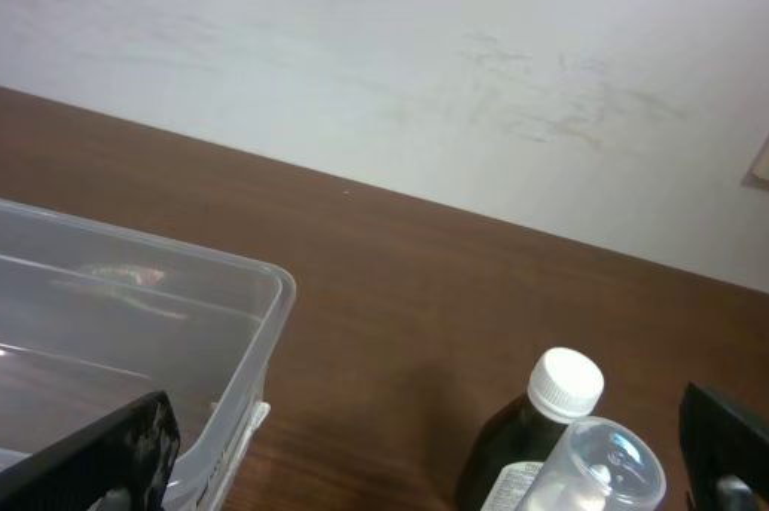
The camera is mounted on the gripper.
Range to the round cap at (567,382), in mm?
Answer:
213
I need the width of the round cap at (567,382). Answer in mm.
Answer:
30
